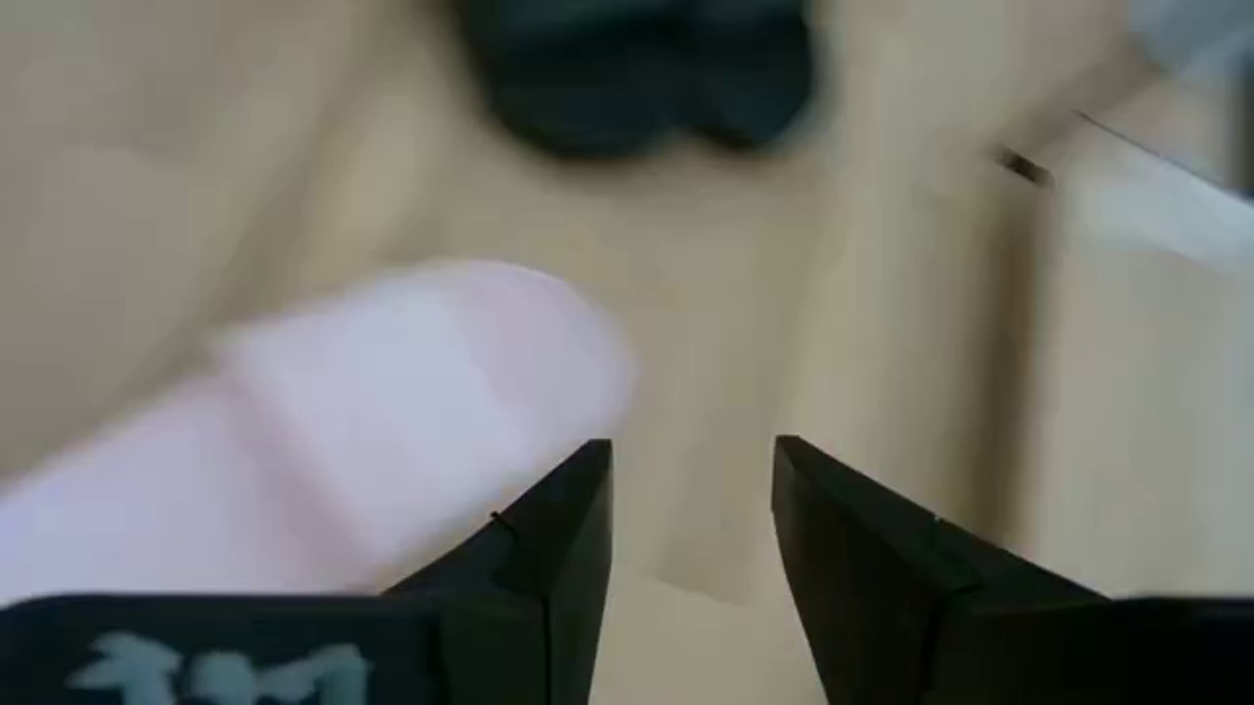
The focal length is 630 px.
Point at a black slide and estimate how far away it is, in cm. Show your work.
Position in the image: (573, 57)
Endpoints: (482, 78), (675, 78)
Apparent span = 675 − 482 = 193 px
Actual span ≈ 9.3 cm
Depth = focal length × actual span / apparent span = 630 × 9.3 / 193 = 30.4 cm
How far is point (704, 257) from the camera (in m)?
0.321
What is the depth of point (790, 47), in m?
0.331
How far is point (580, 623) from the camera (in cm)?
7.6
